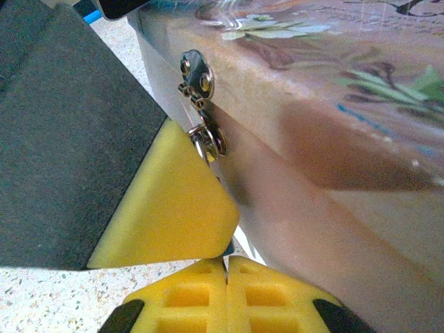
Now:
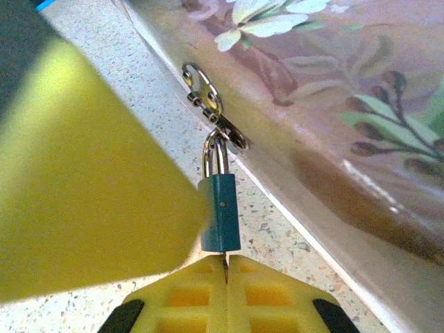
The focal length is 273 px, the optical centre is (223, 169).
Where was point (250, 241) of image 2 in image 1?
hidden
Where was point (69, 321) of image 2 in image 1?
out of view
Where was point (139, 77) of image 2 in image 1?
hidden
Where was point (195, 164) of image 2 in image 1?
hidden
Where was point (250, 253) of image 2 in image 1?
hidden
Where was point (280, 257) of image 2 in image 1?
hidden
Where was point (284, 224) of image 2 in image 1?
hidden
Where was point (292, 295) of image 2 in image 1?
on the gripper
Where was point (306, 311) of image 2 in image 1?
on the gripper
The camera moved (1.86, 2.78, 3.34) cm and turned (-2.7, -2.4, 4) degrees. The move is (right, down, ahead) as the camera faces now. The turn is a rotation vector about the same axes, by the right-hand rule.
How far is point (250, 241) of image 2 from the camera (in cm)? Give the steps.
Same point in image 1: hidden, so can't triangulate
Depth ≈ 13.0 cm
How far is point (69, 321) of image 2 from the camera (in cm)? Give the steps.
Same point in image 1: out of view, so can't triangulate
Depth ≈ 13.8 cm
